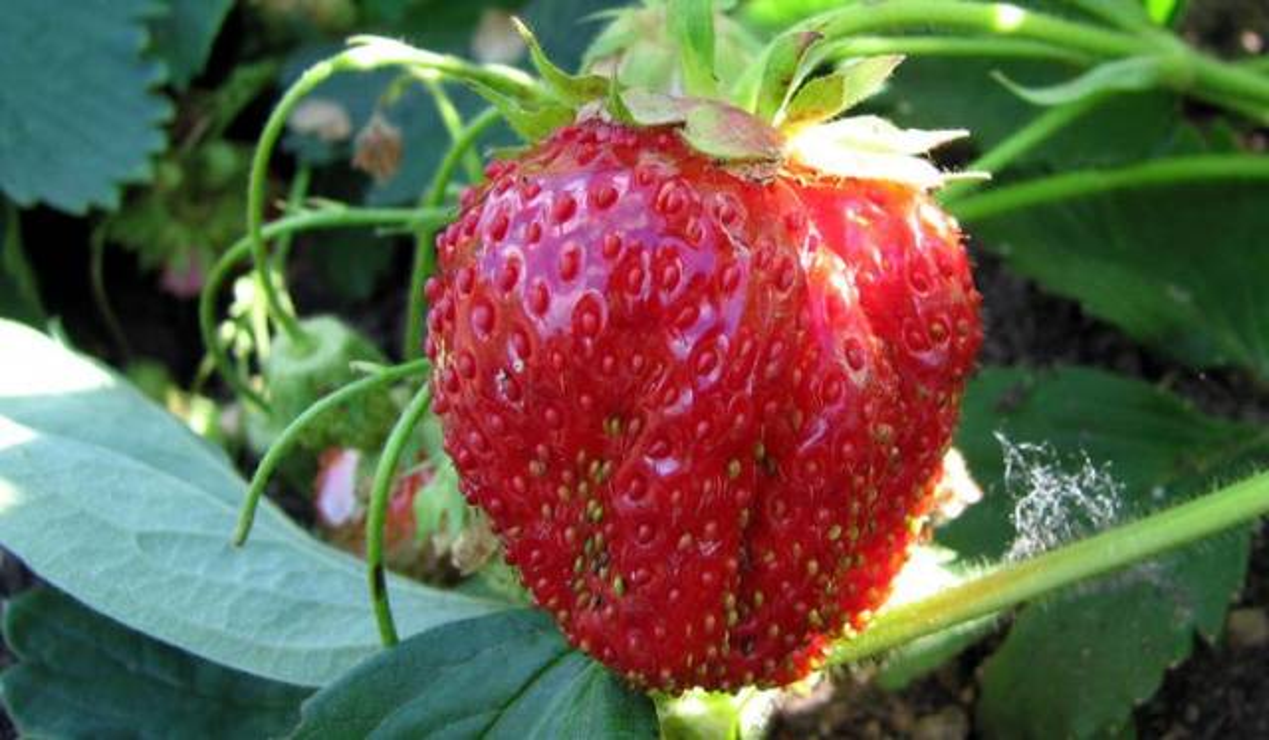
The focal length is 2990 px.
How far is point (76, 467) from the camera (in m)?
0.241
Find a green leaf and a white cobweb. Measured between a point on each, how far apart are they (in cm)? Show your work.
Green leaf: at (1089, 431), depth ≈ 27.4 cm
White cobweb: at (1057, 496), depth ≈ 25.3 cm
Gap in the image plane ≈ 0.8 cm
Depth gap = 27.4 - 25.3 = 2.1 cm
Distance = √(gap in the image plane² + depth gap²) = √(0.8² + 2.1²) = 2.2 cm
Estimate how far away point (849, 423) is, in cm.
21.1
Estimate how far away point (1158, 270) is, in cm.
28.8
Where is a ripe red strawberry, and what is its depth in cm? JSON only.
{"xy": [698, 393], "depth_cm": 20.8}
